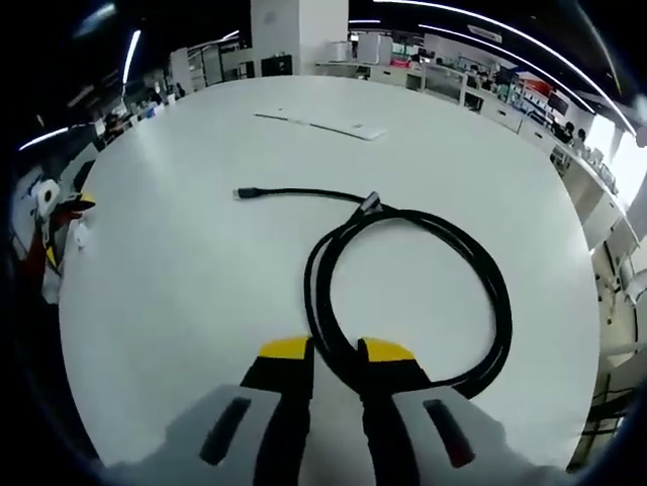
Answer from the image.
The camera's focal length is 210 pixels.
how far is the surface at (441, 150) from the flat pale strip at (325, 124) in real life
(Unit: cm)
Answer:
I get 19.8 cm.
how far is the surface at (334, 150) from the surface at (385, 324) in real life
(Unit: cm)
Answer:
I get 22.6 cm.
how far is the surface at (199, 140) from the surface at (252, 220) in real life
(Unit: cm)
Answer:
I get 31.7 cm.
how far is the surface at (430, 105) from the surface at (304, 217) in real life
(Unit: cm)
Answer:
I get 57.0 cm.
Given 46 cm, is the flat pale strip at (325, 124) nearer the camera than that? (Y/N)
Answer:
Y
